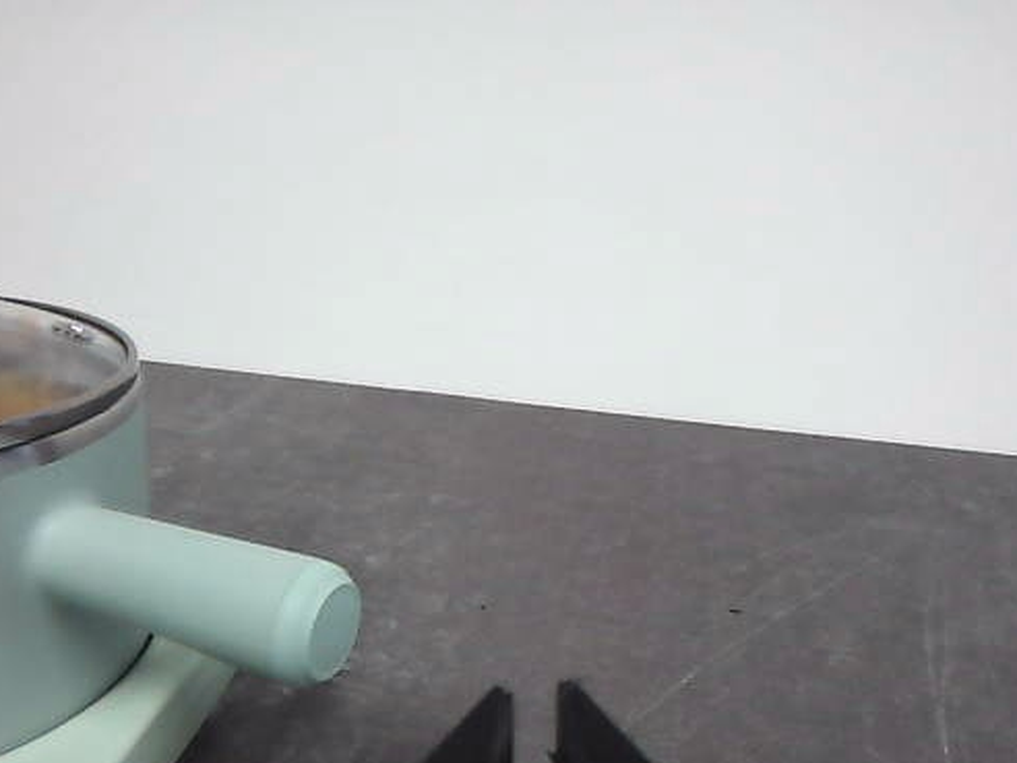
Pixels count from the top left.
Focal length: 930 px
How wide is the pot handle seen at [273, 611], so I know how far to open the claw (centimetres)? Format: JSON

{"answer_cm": 2.8}

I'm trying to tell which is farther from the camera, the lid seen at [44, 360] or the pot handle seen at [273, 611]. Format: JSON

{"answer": "lid"}

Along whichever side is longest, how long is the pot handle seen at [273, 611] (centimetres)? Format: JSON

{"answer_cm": 8.7}

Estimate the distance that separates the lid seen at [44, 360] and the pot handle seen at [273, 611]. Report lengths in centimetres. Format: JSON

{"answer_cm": 14.7}

